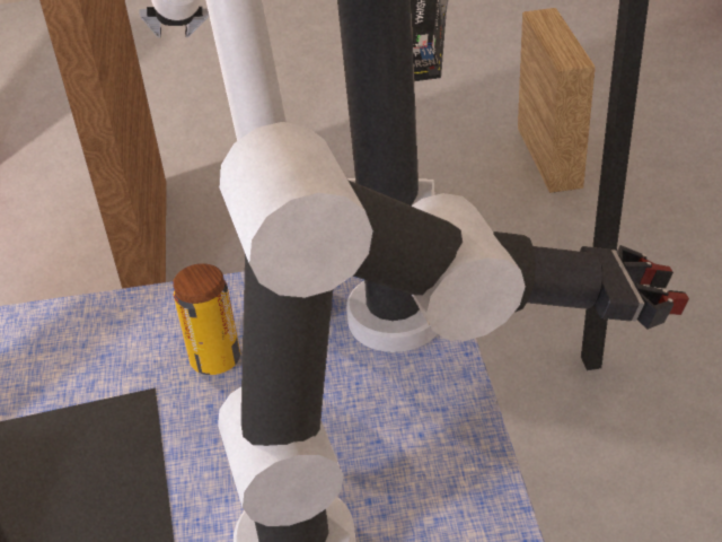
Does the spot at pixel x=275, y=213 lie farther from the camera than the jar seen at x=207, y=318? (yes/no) No.
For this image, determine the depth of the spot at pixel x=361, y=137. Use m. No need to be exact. 1.16 m.
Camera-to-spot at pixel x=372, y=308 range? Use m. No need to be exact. 1.35 m.
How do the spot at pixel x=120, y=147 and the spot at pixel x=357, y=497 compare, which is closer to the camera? The spot at pixel x=357, y=497.
